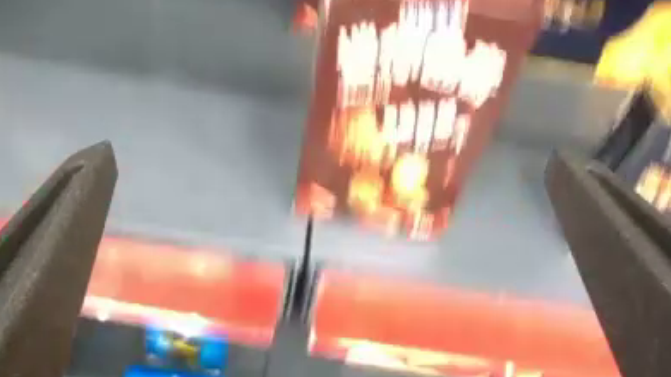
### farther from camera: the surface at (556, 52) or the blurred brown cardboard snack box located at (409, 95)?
The surface at (556, 52)

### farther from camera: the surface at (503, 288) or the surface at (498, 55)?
The surface at (503, 288)

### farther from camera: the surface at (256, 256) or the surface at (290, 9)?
The surface at (290, 9)

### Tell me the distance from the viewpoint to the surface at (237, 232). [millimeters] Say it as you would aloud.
Three hundred five millimetres

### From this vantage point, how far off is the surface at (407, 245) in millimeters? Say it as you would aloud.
Three hundred nineteen millimetres

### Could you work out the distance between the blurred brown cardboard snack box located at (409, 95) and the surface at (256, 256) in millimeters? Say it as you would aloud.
One hundred sixteen millimetres

